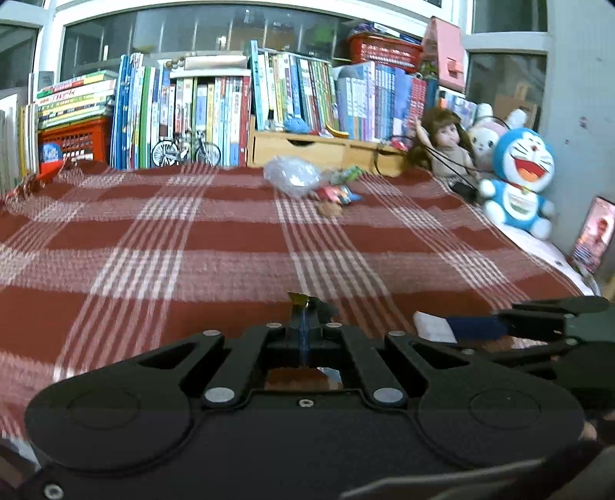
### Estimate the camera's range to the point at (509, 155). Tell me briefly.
Around 50.0 centimeters.

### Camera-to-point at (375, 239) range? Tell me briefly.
38.5 centimeters, roughly.

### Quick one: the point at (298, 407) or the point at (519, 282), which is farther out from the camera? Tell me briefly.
I'd go with the point at (519, 282).

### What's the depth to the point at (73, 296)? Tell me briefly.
The camera is 19.8 centimeters from the point at (73, 296).

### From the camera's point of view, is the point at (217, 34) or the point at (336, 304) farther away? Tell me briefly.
The point at (217, 34).

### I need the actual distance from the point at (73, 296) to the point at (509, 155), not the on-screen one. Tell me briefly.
Around 77.2 centimeters.

